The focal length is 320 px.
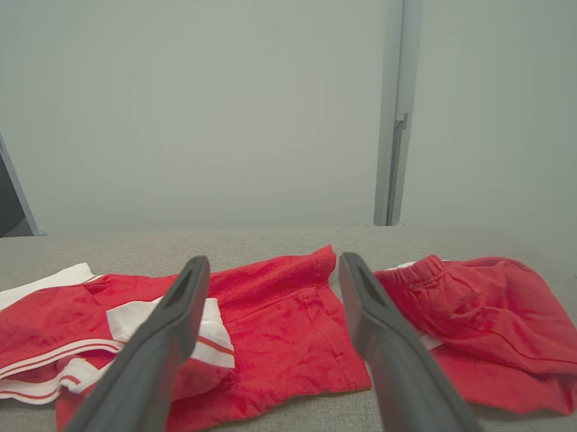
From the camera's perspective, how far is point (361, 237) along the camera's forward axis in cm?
48.4

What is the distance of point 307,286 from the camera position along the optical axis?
0.334 meters

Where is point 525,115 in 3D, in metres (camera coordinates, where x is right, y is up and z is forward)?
(0.523, 0.221, 0.743)

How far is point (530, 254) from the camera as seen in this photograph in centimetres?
43.9

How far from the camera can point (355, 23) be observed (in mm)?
692

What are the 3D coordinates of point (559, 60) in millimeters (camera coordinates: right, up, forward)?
(565, 326, 701)

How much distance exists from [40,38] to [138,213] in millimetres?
460

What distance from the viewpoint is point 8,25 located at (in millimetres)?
706

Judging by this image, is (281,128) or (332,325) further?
(281,128)

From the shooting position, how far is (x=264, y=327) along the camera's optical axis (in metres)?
0.283

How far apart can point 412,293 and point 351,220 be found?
614 mm

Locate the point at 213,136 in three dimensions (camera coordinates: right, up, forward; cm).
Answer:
(-18.5, 19.4, 78.3)

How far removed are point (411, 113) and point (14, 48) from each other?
938 millimetres

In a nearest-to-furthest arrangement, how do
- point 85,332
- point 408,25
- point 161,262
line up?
point 85,332
point 161,262
point 408,25

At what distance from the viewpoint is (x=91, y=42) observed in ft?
2.345

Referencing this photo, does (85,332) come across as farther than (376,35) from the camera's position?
No

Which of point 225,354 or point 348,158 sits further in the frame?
point 348,158

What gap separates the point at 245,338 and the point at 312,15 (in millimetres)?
673

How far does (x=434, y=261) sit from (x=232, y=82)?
0.652 metres

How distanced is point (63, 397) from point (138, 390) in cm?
22.3

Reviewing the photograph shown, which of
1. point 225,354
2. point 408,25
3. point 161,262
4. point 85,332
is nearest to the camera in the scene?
point 225,354

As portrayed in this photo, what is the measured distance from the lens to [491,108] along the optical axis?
741 millimetres

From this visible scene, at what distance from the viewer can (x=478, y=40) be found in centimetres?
69.5
